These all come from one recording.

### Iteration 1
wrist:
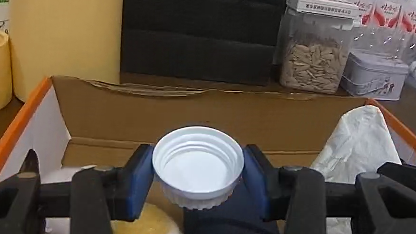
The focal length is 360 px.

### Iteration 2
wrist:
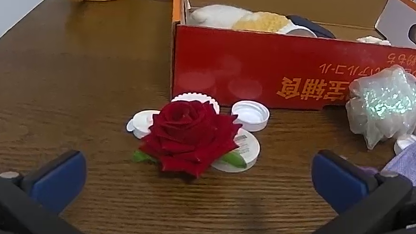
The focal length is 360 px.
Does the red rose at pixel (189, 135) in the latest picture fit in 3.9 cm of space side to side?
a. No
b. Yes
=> a
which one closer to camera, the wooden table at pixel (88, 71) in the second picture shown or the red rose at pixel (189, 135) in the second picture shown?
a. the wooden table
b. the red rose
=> b
